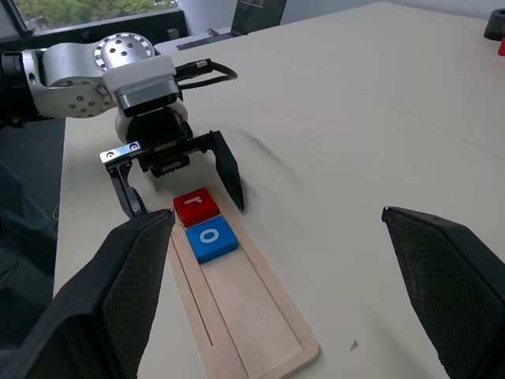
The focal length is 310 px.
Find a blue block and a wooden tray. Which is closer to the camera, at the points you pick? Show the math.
Blue block: pixel (213, 238), depth ≈ 23.6 cm
Wooden tray: pixel (253, 335), depth ≈ 18.4 cm
Depths: 18.4 < 23.6
Answer: wooden tray
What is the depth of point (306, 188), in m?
0.276
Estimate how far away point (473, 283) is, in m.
0.063
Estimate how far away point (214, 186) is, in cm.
29.4
